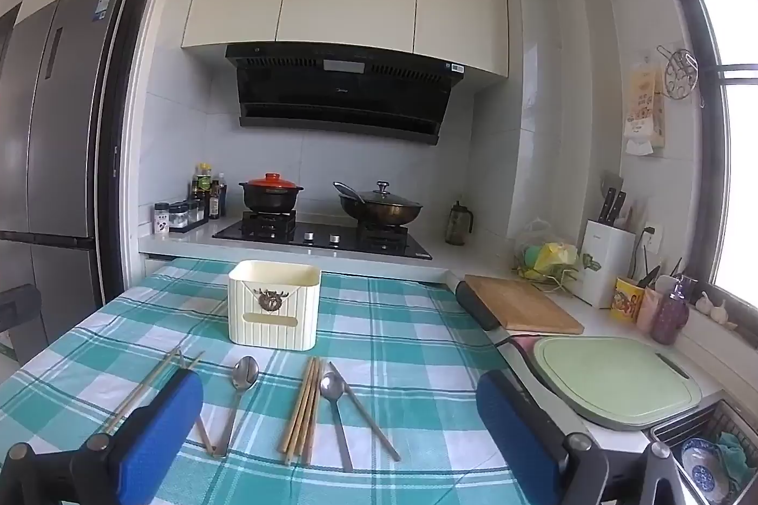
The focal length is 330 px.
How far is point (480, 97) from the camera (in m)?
1.24
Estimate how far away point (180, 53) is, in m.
0.95
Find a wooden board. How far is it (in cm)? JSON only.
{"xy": [516, 304], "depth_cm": 67.4}
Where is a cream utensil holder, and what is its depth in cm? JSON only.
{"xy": [273, 299], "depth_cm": 54.0}
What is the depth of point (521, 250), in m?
0.98
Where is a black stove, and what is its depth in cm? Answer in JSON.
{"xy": [279, 228], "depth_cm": 119.4}
